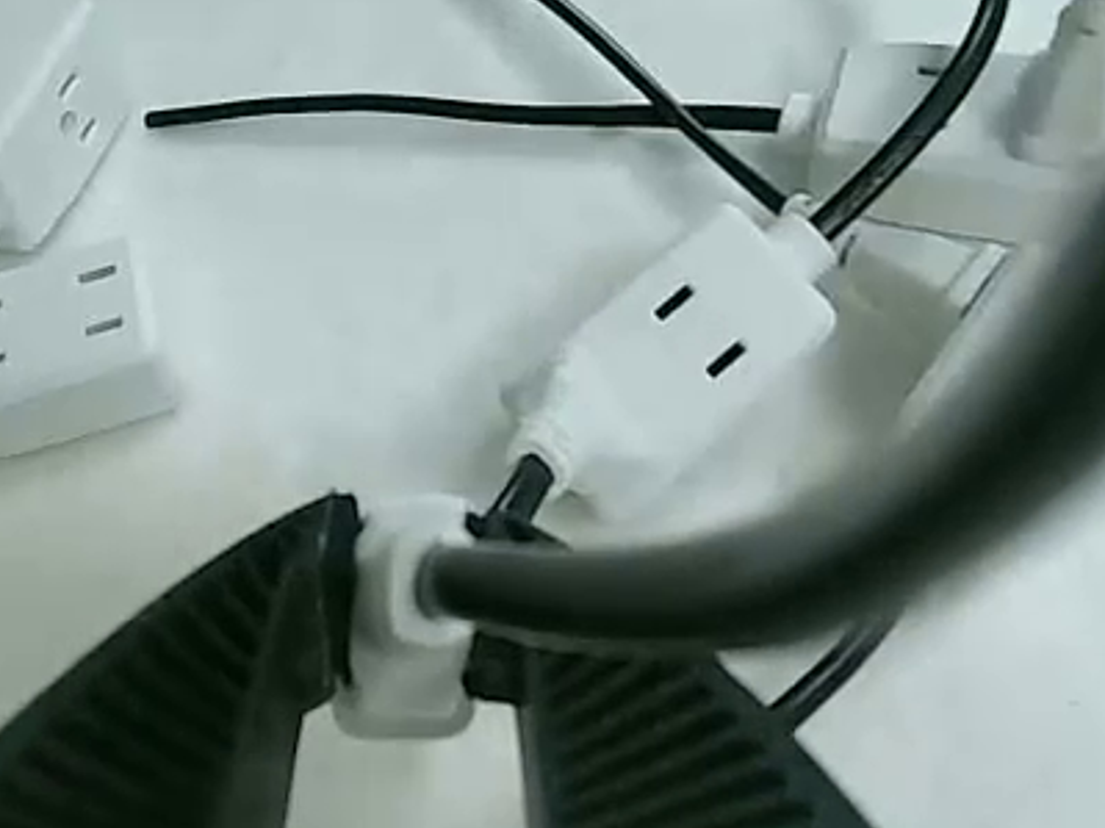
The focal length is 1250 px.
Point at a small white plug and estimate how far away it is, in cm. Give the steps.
Location: (400, 627)
Endpoints: (402, 502), (402, 738)
Size in the image = 738 - 502 = 236 px
True size: about 2.4 cm
Depth = focal length * true size / size in the image = 1250 * 2.4 / 236 = 12.7 cm
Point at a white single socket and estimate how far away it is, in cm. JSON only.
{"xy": [690, 342], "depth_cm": 19.2}
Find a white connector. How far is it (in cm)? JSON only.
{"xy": [1073, 65], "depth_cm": 19.1}
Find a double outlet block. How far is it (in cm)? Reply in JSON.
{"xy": [31, 350], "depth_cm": 22.5}
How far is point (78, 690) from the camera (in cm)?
9.9
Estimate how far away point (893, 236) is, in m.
0.215
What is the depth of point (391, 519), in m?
0.129
